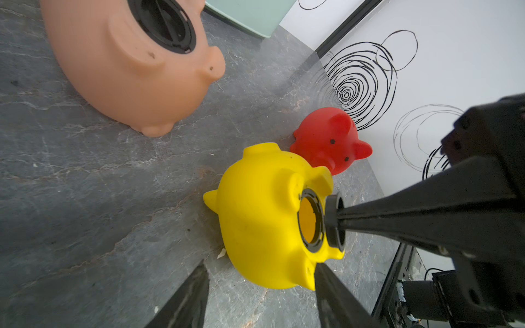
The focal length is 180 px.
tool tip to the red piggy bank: 8.9in
